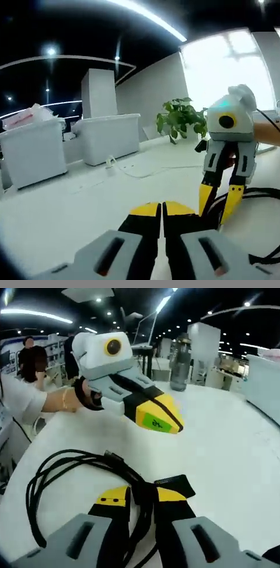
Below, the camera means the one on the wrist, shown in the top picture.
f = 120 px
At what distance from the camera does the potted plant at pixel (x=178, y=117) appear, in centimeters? 77.3
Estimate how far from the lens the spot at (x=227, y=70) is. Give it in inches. 64.8
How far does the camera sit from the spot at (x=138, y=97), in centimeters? 354.6
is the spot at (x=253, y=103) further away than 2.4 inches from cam Yes.
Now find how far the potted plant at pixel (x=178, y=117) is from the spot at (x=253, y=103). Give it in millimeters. 670
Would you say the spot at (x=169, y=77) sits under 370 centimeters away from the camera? Yes.
